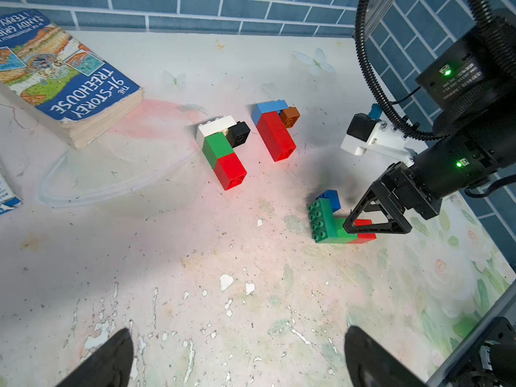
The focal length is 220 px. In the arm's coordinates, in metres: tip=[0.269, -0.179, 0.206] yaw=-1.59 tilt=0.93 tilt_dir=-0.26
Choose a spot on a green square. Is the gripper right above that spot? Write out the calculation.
Green square: at (216, 148)
Where the gripper would land: (189, 317)
Offset right in the picture: about 0.017 m
Offset up in the picture: about 0.217 m
Picture right, in the arm's axes = (cos(yaw), sin(yaw)) = (cos(-1.59), sin(-1.59)) = (-0.019, -1.000)
Picture up, in the arm's axes = (-sin(yaw), cos(yaw)) = (1.000, -0.019)
Move = offset right * picture right + offset up * picture up = 0.017 * (-0.019, -1.000) + 0.217 * (1.000, -0.019) = (0.217, -0.021) m
Goal = tip + move = (0.269, -0.179) + (0.217, -0.021) = (0.486, -0.200) m
Length of the move = sqrt(0.217^2 + (-0.021)^2) = 0.218 m
Lined up (within 0.02 m)? 0.218 >= 0.02, so no
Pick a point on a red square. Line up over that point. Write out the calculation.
Red square: at (229, 170)
Where the gripper would land: (189, 317)
Offset right in the picture: about 0.037 m
Offset up in the picture: about 0.186 m
Picture right, in the arm's axes = (cos(yaw), sin(yaw)) = (cos(-1.59), sin(-1.59)) = (-0.019, -1.000)
Picture up, in the arm's axes = (-sin(yaw), cos(yaw)) = (1.000, -0.019)
Move = offset right * picture right + offset up * picture up = 0.037 * (-0.019, -1.000) + 0.186 * (1.000, -0.019) = (0.185, -0.041) m
Goal = tip + move = (0.269, -0.179) + (0.185, -0.041) = (0.454, -0.220) m
Length of the move = sqrt(0.185^2 + (-0.041)^2) = 0.189 m
Already lined up (within 0.02 m)? 0.189 >= 0.02, so no
